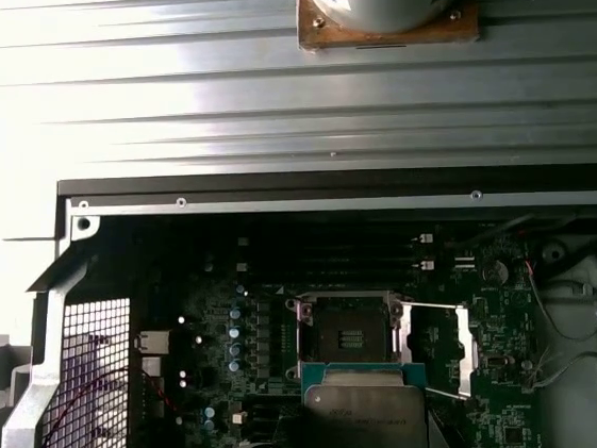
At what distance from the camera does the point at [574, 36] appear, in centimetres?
~35.4 centimetres
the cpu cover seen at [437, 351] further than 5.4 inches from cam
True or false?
true
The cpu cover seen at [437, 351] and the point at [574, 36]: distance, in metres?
~0.295 metres
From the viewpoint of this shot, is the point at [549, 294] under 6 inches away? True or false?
false
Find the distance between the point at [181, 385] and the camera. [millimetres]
~333 millimetres
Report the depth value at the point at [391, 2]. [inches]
~13.1 inches
